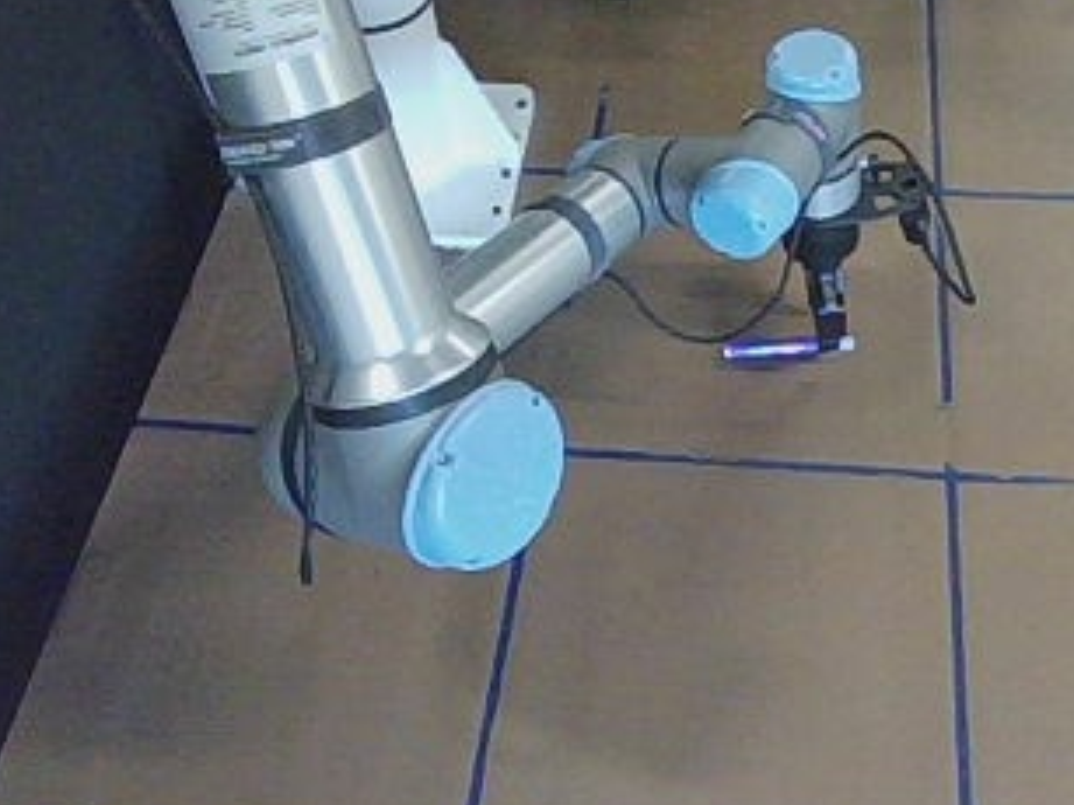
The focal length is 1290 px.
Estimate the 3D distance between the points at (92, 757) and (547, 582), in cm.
40.2
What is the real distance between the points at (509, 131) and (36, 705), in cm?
78.3
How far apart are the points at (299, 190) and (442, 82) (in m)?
0.748
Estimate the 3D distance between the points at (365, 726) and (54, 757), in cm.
25.6
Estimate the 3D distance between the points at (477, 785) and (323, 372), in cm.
44.0
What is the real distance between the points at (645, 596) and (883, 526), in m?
0.232
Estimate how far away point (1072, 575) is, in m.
1.176
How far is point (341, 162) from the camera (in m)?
0.678
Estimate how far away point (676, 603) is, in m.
1.154
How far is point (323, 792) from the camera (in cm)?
105.4
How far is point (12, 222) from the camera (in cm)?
118.2
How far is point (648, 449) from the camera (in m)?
1.257
